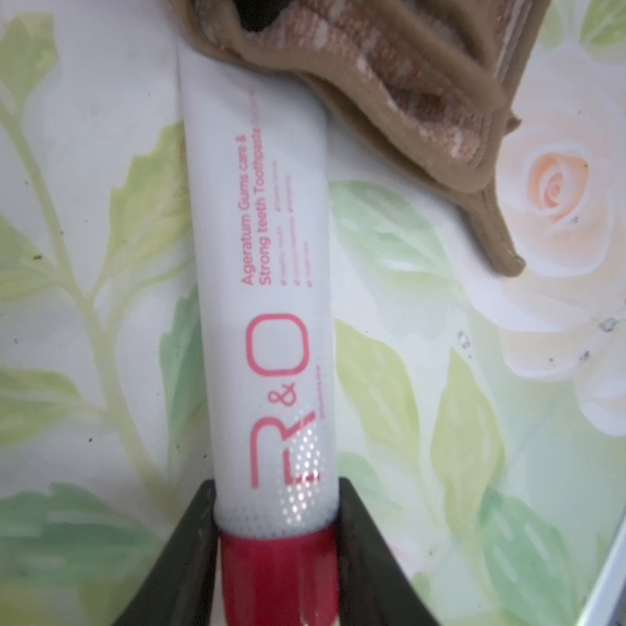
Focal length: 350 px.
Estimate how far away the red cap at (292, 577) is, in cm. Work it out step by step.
Real span ≈ 2.7 cm
Opposite edges: (222, 582), (337, 575)
Span in pixels = √((337 − 222)² + (582 − 575)²) = 115 px
Depth = focal length × real span / span in pixels = 350 × 2.7 / 115 = 8.2 cm
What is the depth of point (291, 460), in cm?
8.1
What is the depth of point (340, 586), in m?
0.085
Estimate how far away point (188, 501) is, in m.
0.096
